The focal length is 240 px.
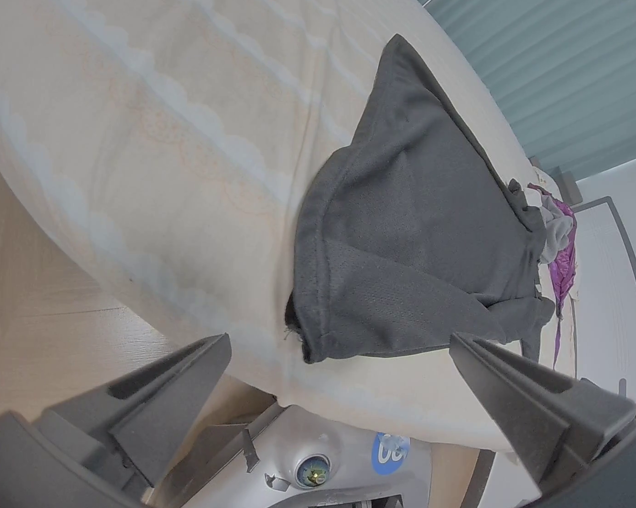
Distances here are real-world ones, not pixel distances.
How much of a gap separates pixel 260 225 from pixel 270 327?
5.1 cm

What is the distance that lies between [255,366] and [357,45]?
0.322 meters

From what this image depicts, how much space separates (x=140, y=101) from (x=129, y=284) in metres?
0.089

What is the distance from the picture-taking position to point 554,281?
597 millimetres

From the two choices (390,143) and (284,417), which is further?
(284,417)

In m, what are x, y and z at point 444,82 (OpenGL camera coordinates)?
(0.257, 0.349, -0.368)

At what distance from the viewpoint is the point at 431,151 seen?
0.751ft

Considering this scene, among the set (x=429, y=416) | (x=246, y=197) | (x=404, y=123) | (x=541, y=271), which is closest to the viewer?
(x=246, y=197)

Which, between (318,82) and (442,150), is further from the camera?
(442,150)

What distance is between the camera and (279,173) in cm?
12.9

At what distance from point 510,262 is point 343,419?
1.124 ft

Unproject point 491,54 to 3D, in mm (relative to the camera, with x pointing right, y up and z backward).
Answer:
(1032, 1182, -892)

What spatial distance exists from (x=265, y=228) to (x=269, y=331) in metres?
0.052

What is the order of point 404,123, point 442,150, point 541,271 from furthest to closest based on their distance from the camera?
point 541,271 → point 442,150 → point 404,123

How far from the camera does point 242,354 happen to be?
0.117 meters

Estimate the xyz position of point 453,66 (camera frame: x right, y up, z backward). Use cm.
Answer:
(38.3, 53.0, -48.6)

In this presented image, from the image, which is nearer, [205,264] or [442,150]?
[205,264]

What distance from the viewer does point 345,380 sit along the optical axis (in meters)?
0.137

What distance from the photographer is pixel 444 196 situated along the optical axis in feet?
0.727

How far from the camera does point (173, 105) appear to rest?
3.94 inches

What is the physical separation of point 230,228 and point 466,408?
0.879 feet

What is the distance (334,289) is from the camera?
0.131m

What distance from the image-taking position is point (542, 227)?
0.460 metres
